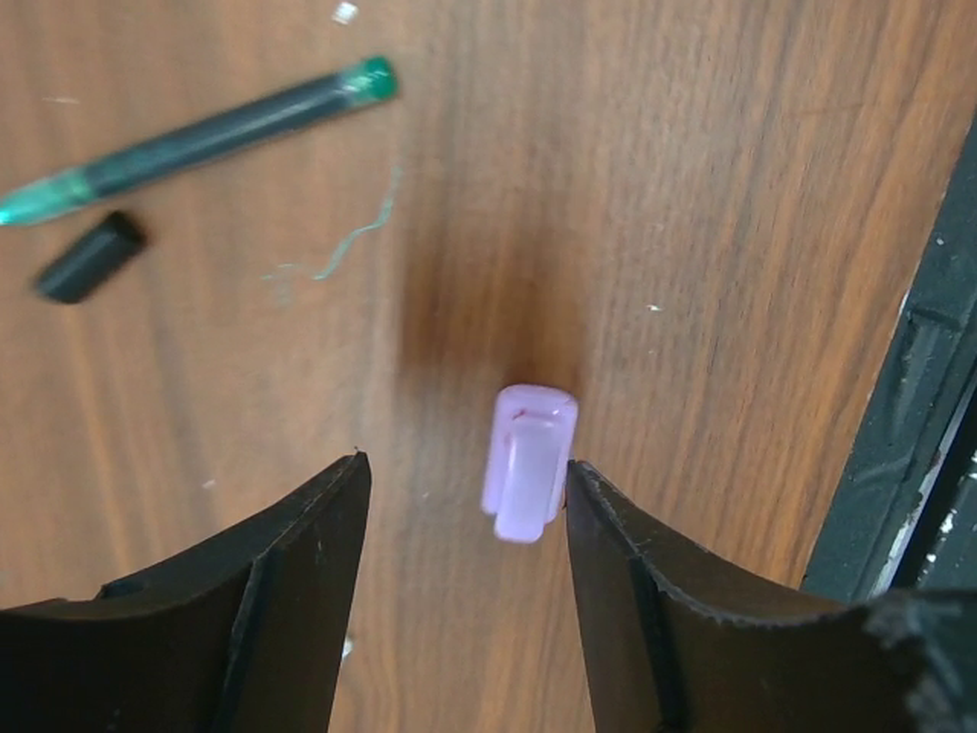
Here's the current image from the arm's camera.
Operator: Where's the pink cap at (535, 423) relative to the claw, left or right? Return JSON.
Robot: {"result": "right"}
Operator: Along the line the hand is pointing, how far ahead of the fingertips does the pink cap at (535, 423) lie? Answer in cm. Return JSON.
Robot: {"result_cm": 1.9}
